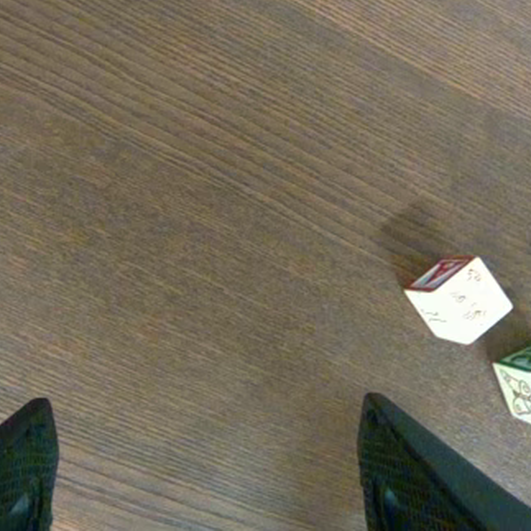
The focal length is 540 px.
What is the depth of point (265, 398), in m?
0.266
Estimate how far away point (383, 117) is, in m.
0.282
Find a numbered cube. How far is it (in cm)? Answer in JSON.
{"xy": [457, 295], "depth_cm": 24.9}
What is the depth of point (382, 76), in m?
0.283
